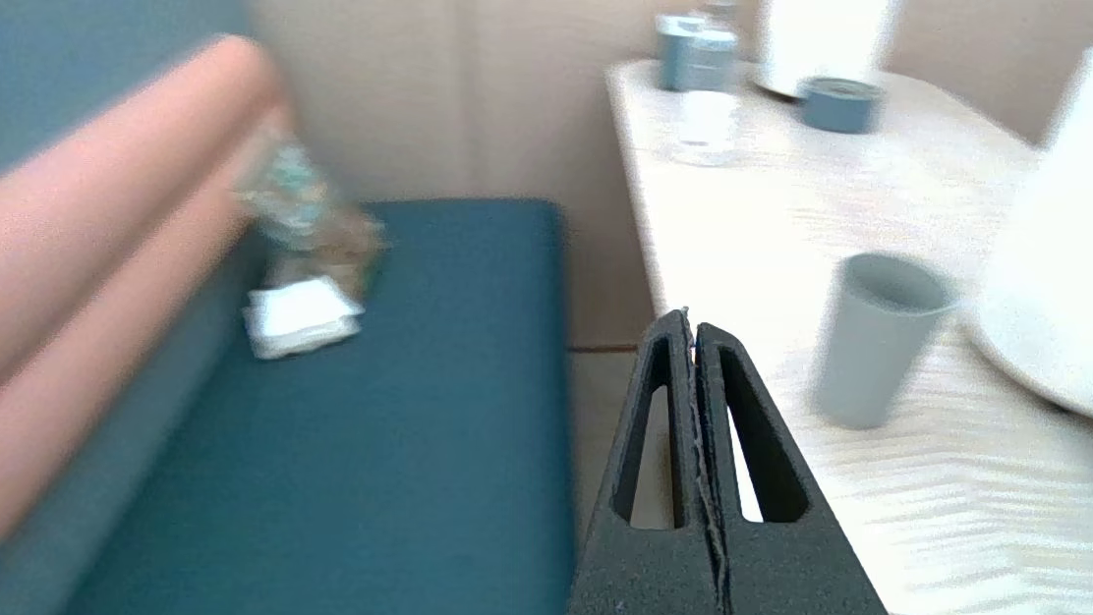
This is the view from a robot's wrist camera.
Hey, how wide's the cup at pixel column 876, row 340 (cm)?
6.6

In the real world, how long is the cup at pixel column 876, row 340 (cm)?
12.7

